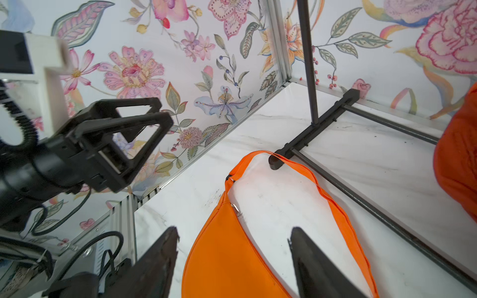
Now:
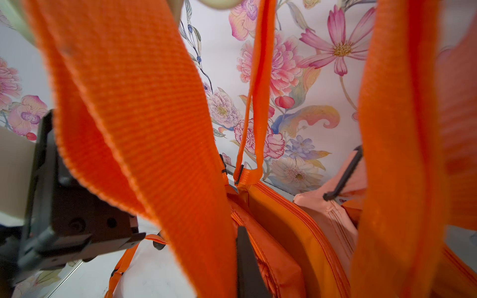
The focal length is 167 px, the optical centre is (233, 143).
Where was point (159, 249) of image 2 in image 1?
[275, 168]
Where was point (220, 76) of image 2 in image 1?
out of view
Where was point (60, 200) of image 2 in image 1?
out of view
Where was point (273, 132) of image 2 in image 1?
out of view
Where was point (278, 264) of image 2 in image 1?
out of view
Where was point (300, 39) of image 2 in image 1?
out of view
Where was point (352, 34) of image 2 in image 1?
out of view
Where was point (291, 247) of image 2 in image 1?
out of view
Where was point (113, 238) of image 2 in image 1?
moved
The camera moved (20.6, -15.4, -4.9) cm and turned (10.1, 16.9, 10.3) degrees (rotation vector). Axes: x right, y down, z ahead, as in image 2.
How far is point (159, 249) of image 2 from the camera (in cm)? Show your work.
Match in image 1: (275, 168)
Lens distortion: small, but non-square pixels can throw off triangulation
Depth: about 47.6 cm
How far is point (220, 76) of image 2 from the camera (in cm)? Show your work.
Match in image 1: out of view, so can't triangulate
Depth: about 36.3 cm
